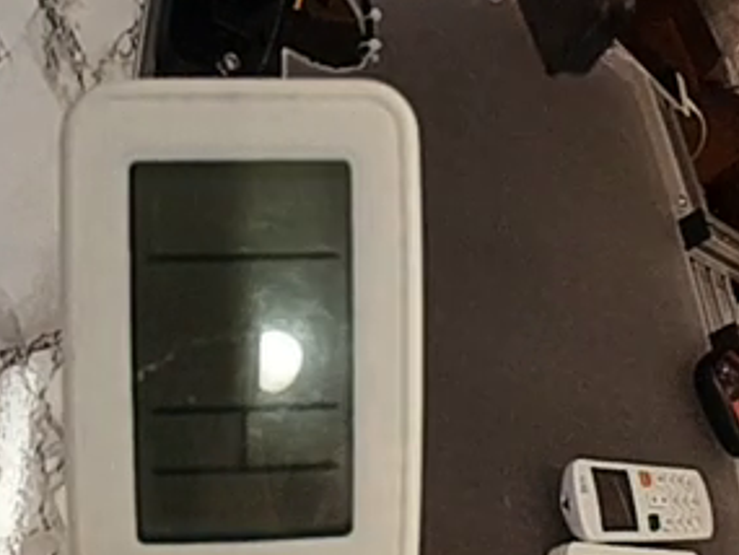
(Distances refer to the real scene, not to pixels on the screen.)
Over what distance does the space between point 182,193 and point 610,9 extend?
46 millimetres

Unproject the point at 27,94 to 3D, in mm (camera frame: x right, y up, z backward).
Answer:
(-146, 77, -348)

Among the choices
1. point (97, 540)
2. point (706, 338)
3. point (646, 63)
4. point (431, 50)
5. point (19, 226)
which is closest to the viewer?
point (97, 540)

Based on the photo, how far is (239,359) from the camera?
0.082 meters

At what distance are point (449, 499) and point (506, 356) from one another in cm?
10.5

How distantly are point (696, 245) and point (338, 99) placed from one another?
2.300 ft

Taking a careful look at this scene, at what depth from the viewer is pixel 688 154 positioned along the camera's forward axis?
0.848m

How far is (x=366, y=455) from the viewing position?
0.085 m

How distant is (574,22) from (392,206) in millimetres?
27

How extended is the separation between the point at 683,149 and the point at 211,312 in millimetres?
830

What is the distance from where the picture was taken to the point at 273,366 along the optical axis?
8.3 cm

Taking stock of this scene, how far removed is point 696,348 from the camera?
652 millimetres

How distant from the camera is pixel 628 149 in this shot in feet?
2.398

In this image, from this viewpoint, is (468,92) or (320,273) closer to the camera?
(320,273)

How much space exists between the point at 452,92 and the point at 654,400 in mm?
250

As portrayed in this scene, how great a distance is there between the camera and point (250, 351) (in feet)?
0.269

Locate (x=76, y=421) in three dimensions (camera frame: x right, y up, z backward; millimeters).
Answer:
(-27, -14, -79)

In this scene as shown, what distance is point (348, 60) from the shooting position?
50.8 cm

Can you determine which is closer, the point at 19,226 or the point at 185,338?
the point at 185,338

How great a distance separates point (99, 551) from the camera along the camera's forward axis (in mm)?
80

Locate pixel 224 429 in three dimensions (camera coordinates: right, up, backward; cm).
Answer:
(-1.4, -1.4, -8.2)

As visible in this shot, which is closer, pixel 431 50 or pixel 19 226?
pixel 19 226

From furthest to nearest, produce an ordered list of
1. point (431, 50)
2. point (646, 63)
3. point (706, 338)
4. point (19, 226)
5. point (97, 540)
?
1. point (646, 63)
2. point (706, 338)
3. point (431, 50)
4. point (19, 226)
5. point (97, 540)
